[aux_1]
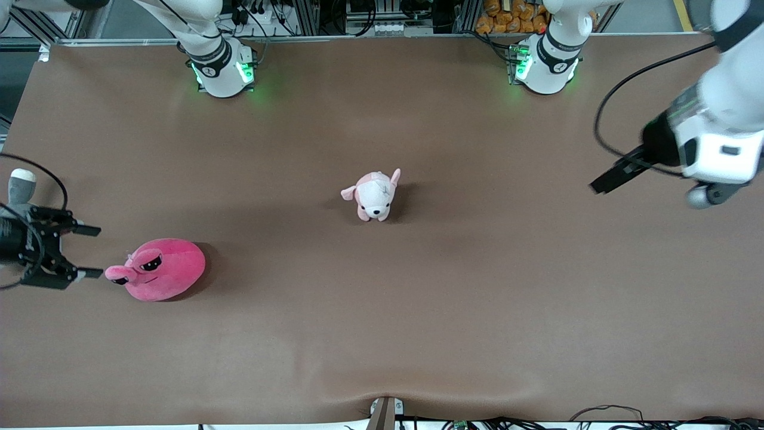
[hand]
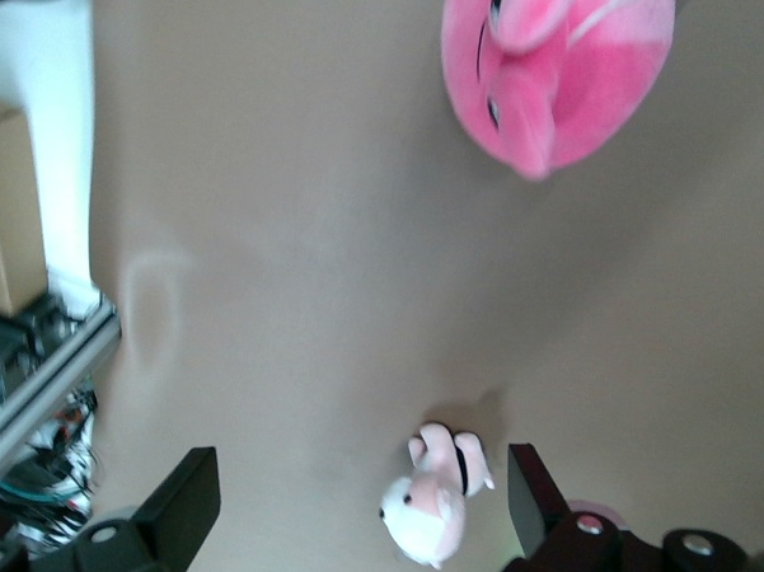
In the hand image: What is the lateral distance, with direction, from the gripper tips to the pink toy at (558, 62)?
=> 11 cm right, roughly.
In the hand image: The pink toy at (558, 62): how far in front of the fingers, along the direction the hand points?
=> Estimated 14 cm.
